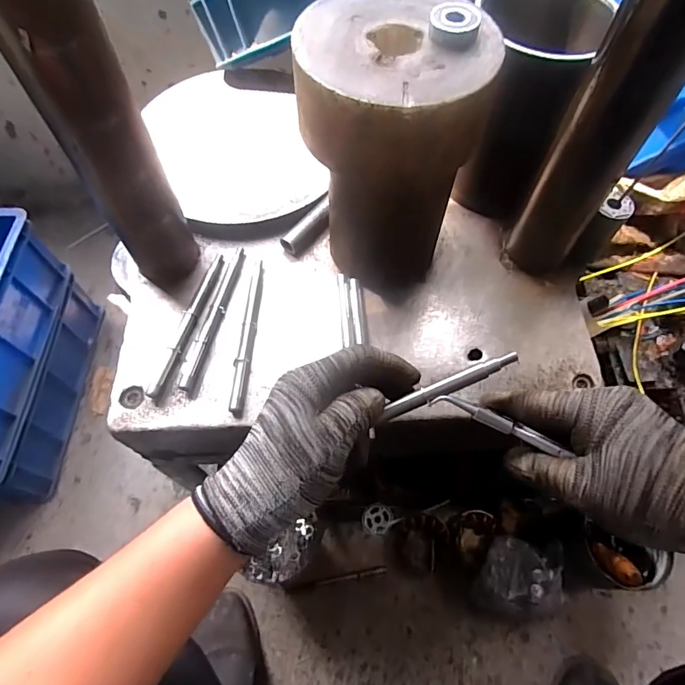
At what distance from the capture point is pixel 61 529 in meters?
0.789

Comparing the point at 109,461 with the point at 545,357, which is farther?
the point at 109,461

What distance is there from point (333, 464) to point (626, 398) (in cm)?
18.1

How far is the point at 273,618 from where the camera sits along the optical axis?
733 millimetres

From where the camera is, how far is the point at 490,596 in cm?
69.1

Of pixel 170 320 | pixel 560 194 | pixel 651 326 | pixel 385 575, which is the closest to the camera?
pixel 560 194

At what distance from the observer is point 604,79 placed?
0.327 metres

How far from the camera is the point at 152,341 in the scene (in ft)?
1.479

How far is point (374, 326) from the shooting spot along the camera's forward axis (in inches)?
18.42

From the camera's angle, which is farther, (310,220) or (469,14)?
(310,220)

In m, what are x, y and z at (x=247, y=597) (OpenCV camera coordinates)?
(-0.147, 0.396, 0.737)

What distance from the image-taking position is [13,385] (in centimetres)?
71.2

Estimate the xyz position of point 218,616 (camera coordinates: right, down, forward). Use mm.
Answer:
(-179, 396, 689)

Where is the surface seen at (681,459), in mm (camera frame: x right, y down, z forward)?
(186, 64, 256)

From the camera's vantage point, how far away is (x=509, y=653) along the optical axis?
0.713 m

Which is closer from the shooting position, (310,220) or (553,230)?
(553,230)

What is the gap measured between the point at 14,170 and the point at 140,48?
17.82 inches

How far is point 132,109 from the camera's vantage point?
35.0 cm

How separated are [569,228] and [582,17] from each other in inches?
8.10

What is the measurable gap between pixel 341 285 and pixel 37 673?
0.361 m

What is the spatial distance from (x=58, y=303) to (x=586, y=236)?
2.678 ft

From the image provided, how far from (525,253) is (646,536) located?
30.4 centimetres

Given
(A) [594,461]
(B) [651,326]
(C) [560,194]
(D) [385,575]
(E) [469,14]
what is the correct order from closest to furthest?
1. (A) [594,461]
2. (E) [469,14]
3. (C) [560,194]
4. (B) [651,326]
5. (D) [385,575]
